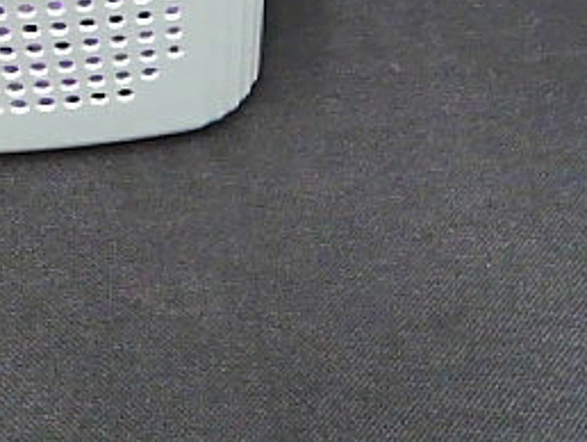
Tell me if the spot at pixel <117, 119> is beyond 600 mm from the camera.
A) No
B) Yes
A
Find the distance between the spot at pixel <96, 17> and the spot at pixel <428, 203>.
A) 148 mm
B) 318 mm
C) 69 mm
A
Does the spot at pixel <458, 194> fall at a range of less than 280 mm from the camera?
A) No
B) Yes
A
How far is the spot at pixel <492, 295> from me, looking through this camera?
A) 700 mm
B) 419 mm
B
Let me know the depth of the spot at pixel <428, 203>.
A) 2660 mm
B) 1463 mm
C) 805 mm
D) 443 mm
D
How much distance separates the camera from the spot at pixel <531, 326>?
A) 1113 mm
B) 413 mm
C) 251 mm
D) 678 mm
B
